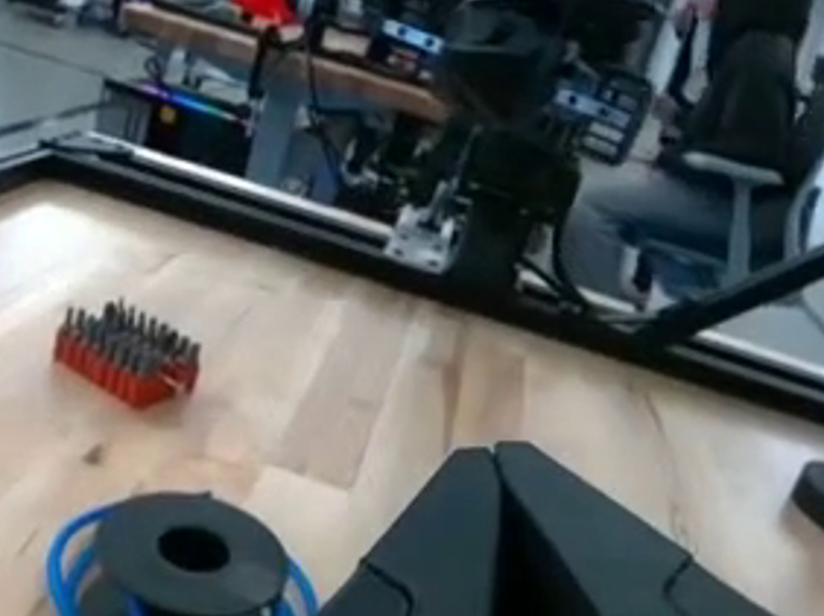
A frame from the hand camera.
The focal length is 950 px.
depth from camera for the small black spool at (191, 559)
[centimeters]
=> 33.6 cm
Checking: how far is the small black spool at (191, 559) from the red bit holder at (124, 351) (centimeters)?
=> 16.6 cm
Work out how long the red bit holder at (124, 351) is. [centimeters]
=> 7.3 cm
